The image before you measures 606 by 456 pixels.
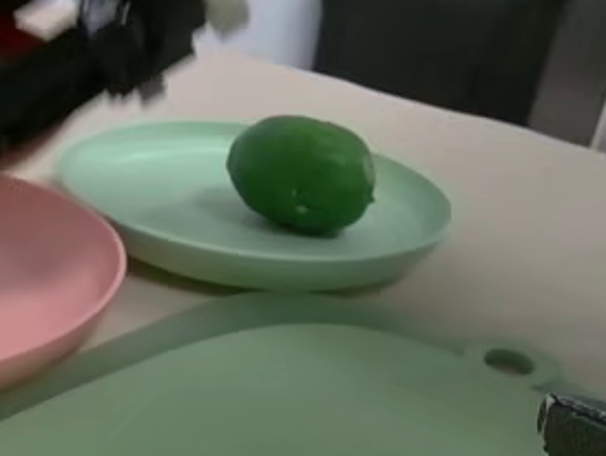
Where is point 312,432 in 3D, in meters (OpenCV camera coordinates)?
(0.003, 0.065, 0.276)

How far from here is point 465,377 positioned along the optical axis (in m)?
0.322

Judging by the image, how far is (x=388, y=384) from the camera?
31.0 centimetres

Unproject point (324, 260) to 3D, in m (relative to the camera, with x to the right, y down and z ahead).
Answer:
(0.008, 0.014, 0.365)

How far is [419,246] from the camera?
39.4cm

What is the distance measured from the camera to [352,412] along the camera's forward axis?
0.289 meters

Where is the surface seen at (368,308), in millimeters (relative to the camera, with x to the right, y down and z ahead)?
(27, 34, 369)

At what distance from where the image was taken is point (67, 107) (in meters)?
0.291

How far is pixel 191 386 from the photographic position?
28.8 centimetres

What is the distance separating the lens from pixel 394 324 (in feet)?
1.181

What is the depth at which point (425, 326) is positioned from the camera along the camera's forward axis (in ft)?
1.190

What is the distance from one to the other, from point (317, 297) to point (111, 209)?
115 mm

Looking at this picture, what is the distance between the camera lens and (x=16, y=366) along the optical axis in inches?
10.29

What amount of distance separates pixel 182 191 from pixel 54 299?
5.96 inches
